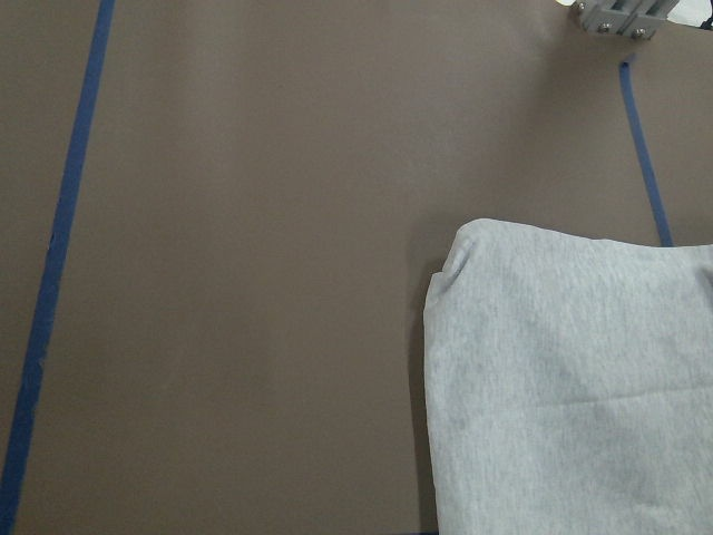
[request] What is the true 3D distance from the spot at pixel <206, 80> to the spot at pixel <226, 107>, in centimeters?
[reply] 2.5cm
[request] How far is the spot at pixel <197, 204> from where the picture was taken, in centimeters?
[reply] 31.0cm
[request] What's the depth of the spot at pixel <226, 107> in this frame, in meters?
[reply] 0.339m
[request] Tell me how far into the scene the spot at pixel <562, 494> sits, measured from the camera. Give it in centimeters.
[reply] 29.0cm
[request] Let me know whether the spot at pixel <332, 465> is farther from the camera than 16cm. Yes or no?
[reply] yes
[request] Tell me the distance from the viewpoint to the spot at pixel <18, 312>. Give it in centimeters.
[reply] 27.1cm
